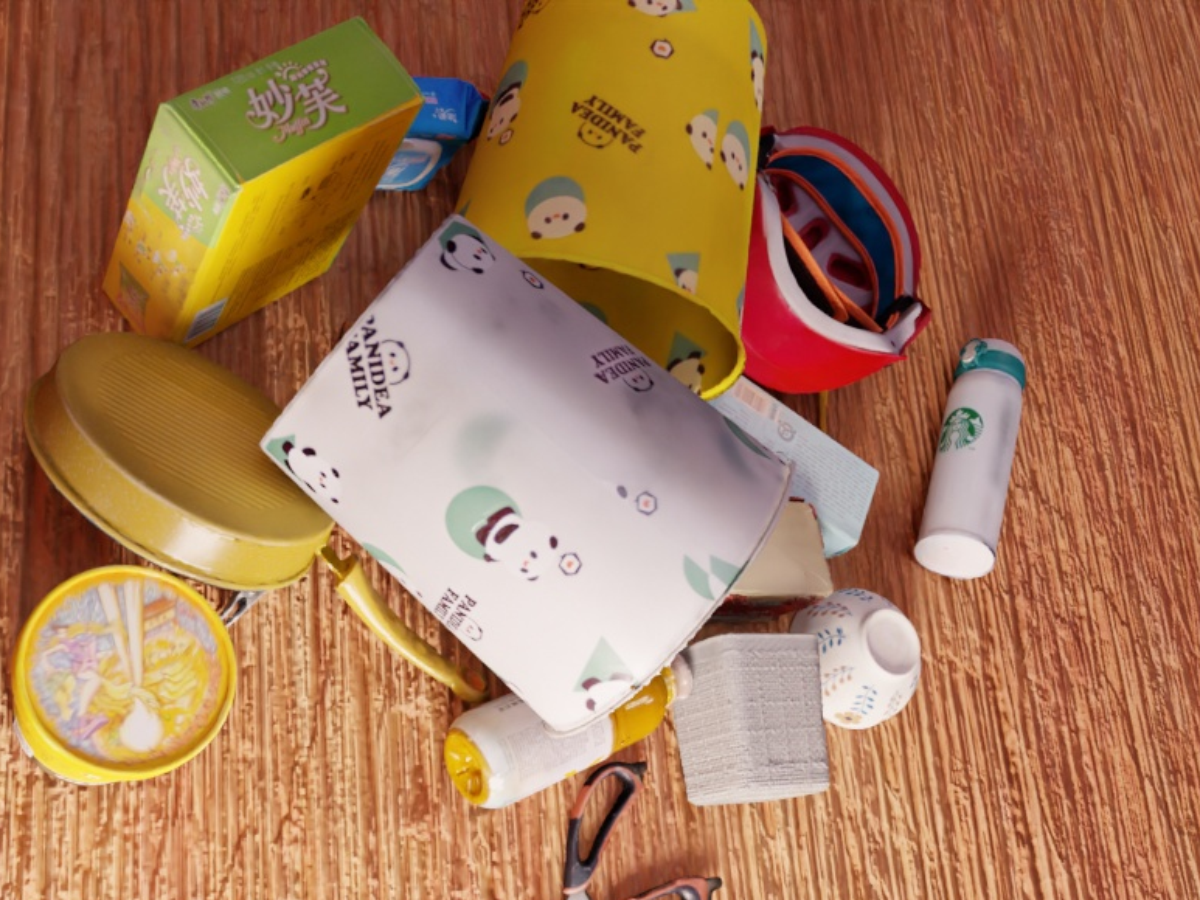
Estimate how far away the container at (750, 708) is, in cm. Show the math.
Opposite edges: (750, 633), (750, 803)
True size: about 12.4 cm
Size in the image = 803 - 633 = 170 px
Focal length: about 1420 px
Depth = focal length * true size / size in the image = 1420 * 12.4 / 170 = 103.6 cm
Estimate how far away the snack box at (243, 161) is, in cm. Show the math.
Opposite edges: (102, 278), (421, 98)
True size: about 23.3 cm
Size in the image = sqrt((421 - 102)^2 + (278 - 98)^2) = 366 px
Depth = focal length * true size / size in the image = 1420 * 23.3 / 366 = 90.4 cm
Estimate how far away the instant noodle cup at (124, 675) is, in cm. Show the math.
Opposite edges: (10, 675), (238, 675)
True size: about 13.1 cm
Size in the image = 238 - 10 = 228 px
Depth = focal length * true size / size in the image = 1420 * 13.1 / 228 = 81.6 cm
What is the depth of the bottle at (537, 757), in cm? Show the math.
Opposite edges: (448, 776), (688, 667)
True size: about 18.2 cm
Size in the image = sqrt((688 - 448)^2 + (776 - 667)^2) = 264 px
Depth = focal length * true size / size in the image = 1420 * 18.2 / 264 = 97.9 cm
